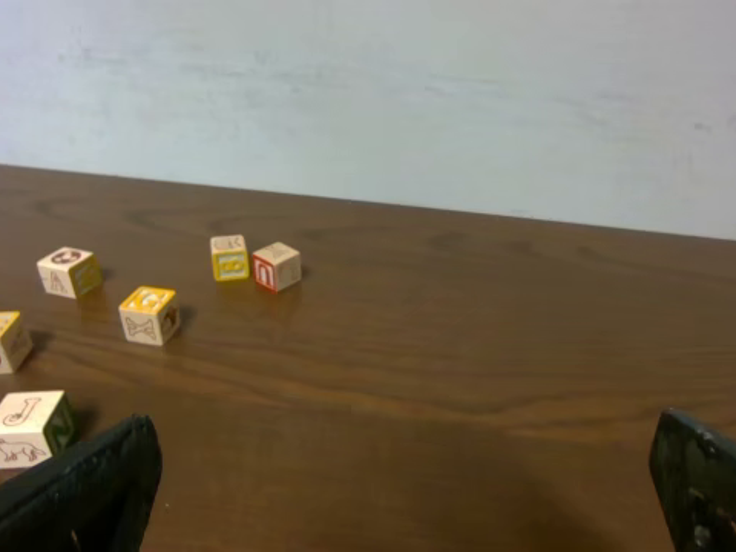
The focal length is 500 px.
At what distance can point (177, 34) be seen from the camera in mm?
550

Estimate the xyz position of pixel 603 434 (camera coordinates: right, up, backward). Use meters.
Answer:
(0.155, -0.104, -0.317)

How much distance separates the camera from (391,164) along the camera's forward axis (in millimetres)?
585

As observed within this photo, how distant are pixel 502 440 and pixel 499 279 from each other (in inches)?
7.81

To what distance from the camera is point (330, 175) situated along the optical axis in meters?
0.604

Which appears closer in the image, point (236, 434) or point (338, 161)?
point (236, 434)

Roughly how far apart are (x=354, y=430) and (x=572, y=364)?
180mm

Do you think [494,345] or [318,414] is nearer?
[318,414]

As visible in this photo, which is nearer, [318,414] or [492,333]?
[318,414]

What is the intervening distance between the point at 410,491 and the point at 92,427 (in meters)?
0.195

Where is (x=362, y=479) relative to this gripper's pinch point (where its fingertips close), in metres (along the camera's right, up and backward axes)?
(-0.008, -0.082, -0.190)

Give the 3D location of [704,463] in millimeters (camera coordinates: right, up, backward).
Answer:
(52, -29, -73)

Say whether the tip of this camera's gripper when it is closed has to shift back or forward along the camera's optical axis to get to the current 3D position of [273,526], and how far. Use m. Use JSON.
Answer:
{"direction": "forward", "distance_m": 0.164}

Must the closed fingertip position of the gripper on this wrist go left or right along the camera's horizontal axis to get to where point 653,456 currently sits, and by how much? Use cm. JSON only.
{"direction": "right", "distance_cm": 4.8}

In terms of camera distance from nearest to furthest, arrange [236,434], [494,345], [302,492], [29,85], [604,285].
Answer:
[302,492]
[236,434]
[494,345]
[604,285]
[29,85]

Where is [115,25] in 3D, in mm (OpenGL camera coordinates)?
(-275, 275, -555)

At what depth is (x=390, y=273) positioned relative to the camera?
0.479 m

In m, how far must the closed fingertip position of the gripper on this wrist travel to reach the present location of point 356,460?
0.214

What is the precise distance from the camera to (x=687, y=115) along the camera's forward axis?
20.10 inches

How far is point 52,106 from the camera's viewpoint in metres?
0.617

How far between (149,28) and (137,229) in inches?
8.75

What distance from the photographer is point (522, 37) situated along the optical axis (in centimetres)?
49.7

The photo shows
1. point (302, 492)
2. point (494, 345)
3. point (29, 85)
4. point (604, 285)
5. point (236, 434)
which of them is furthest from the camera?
point (29, 85)

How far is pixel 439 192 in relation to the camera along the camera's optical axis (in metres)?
0.594

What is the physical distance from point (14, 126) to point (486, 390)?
65.6cm

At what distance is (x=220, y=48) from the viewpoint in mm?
550

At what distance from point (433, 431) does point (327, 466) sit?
2.78 inches
